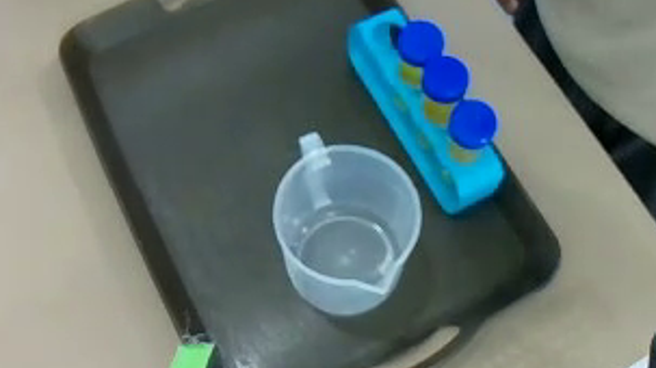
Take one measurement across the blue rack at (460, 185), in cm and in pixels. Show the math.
Actual span ≈ 17.4 cm
Opposite edges: (366, 19), (482, 199)
Span in pixels = √((482 − 366)² + (199 − 19)²) = 214 px
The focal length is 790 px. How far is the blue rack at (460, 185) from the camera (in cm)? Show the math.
Distance = focal length × actual span / span in pixels = 790 × 17.4 / 214 = 64.2 cm
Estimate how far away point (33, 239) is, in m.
0.59
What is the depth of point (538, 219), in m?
0.61
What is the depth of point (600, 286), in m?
0.62
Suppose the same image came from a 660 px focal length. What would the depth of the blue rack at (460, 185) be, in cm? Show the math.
Distance = focal length × actual span / span in pixels = 660 × 17.4 / 214 = 53.7 cm
